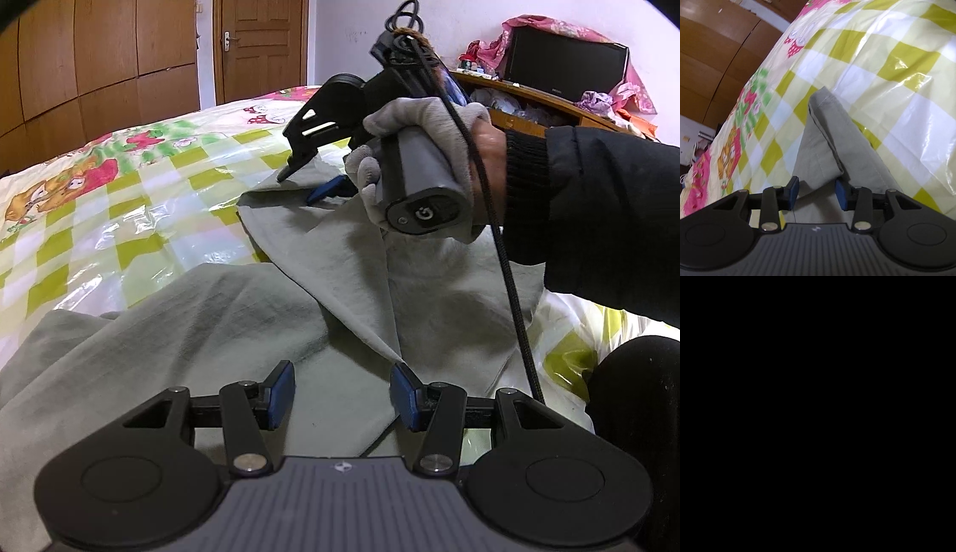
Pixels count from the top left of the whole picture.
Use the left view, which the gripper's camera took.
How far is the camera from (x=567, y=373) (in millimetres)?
177

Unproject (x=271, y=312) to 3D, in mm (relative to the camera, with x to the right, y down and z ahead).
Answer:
(-41, 10, 179)

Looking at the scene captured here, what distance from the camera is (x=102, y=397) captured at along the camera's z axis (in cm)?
12.4

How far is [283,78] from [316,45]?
474 millimetres

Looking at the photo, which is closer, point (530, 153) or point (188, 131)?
point (530, 153)

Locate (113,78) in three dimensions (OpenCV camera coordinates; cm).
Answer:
(-140.6, -134.2, 121.2)

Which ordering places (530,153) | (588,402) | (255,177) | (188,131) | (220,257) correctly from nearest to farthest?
(530,153) < (588,402) < (220,257) < (255,177) < (188,131)

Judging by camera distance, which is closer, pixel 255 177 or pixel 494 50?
pixel 255 177

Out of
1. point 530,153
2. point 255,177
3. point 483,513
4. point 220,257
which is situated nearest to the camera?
point 483,513

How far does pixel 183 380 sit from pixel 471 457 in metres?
0.146

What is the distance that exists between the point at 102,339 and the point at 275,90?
9.873 feet

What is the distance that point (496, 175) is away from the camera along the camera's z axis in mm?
142

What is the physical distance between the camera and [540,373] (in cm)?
17.2

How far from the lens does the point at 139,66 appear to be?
127.4 centimetres

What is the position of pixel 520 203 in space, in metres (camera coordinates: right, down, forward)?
(0.089, -0.046, 0.136)

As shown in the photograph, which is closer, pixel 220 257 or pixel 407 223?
pixel 407 223

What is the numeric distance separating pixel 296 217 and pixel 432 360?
0.177 m

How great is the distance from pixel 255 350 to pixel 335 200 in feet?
0.602

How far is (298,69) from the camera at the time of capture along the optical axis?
2.402 m

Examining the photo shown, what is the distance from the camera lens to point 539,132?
3.027 feet

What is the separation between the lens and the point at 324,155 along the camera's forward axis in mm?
411

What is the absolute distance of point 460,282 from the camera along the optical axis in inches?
8.34

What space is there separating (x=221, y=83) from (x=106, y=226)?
260.4 cm
